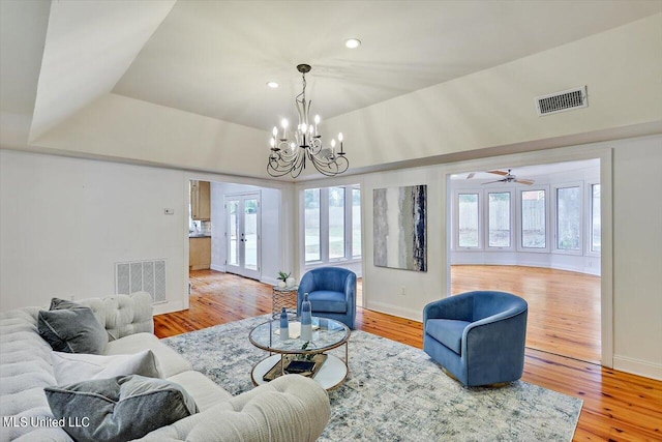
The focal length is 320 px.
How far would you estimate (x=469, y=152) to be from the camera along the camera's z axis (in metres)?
3.78

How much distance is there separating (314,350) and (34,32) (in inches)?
101

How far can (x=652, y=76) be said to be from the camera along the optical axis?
2.49m

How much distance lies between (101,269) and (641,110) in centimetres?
615

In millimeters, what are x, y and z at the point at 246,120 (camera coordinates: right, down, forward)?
(-1262, -1502, 4805)

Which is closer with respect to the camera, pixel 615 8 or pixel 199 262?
pixel 615 8

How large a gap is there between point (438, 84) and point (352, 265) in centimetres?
517

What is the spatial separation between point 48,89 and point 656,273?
524cm

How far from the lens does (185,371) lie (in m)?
2.25

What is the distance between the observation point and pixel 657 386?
9.27ft

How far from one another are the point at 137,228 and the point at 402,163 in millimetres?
3973

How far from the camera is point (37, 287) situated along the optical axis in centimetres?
392

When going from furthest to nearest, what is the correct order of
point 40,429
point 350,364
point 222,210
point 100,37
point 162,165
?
point 222,210, point 162,165, point 350,364, point 100,37, point 40,429

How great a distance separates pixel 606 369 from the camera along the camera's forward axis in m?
3.17

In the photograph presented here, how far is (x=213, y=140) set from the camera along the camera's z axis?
4871 millimetres

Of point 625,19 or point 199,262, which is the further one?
point 199,262

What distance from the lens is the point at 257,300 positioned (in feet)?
19.1

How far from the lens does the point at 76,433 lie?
3.56 feet

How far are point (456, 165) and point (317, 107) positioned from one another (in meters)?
2.04

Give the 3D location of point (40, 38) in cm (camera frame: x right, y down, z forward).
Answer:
(-144, -90, 159)

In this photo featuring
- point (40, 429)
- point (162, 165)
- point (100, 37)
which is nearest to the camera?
point (40, 429)

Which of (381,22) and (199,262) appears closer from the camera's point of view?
(381,22)

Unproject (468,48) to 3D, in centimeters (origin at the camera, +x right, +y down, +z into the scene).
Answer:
(120, -151, 280)
